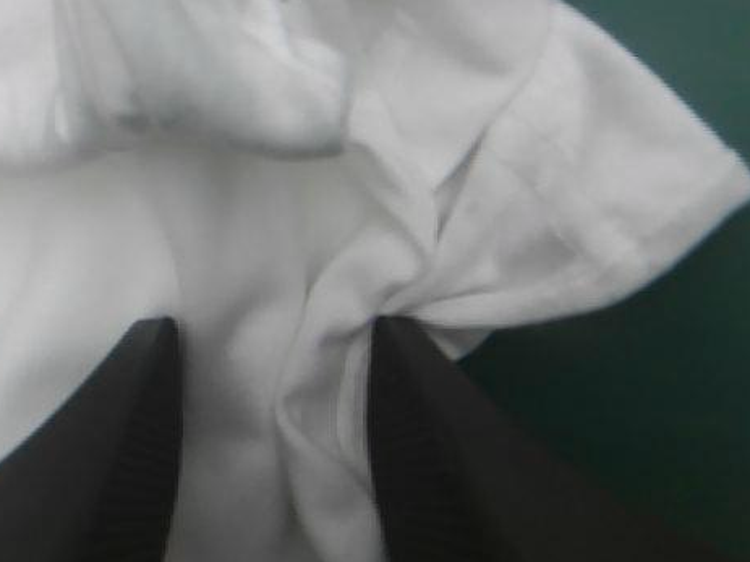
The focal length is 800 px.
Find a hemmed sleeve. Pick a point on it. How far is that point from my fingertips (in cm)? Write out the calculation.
Where the fingertips would meet: pixel (269, 376), depth: about 12.2 cm
Hemmed sleeve: pixel (595, 180), depth: about 10.4 cm
Forward = object depth - fingertip depth = 10.4 - 12.2 = -1.8 cm
Right of the fingertips: about 4.2 cm
Down from the fingertips: about -3.0 cm
Total distance = sqrt(forward^2 + right^2 + down^2) = sqrt((-1.8)^2 + 4.2^2 + (-3.0)^2) = 5.5 cm
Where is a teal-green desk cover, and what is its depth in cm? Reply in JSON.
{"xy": [653, 391], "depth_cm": 10.5}
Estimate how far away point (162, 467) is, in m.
0.105
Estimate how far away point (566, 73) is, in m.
0.107
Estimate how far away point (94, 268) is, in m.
0.129
